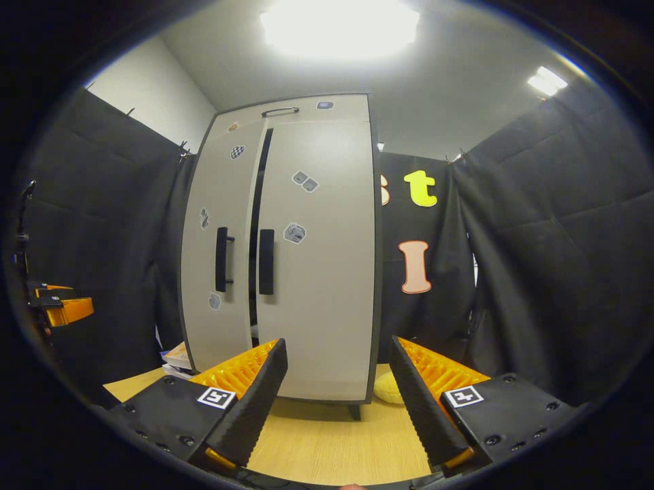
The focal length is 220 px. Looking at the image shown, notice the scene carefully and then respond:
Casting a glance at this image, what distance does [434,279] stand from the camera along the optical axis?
3.451ft

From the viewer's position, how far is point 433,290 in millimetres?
1037

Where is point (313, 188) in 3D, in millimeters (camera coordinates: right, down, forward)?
(-30, -132, 437)

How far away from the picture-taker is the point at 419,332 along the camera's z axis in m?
0.997

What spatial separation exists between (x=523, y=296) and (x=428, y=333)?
556 millimetres

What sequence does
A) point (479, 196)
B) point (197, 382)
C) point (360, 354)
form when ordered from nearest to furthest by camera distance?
point (197, 382) → point (360, 354) → point (479, 196)

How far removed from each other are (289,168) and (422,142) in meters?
1.312

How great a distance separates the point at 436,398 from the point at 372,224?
38.5 cm

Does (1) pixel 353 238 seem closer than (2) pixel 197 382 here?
No

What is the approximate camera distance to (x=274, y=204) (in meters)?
0.432

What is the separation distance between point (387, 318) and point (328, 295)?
2.509 ft

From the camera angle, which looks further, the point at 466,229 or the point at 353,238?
the point at 466,229

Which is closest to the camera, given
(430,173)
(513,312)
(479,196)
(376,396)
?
(376,396)

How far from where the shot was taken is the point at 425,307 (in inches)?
40.50

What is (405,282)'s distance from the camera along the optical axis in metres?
1.064

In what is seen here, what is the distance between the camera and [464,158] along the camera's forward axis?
103.8 cm

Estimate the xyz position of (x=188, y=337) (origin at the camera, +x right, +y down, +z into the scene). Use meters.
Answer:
(-0.363, 0.267, 0.430)

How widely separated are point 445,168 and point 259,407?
155.8 cm

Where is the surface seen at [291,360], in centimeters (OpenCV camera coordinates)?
(-7.5, 26.7, 38.6)

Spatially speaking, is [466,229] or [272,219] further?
[466,229]

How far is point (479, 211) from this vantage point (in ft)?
3.010

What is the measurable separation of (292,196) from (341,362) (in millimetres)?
398

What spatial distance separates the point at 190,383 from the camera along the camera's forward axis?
64 millimetres
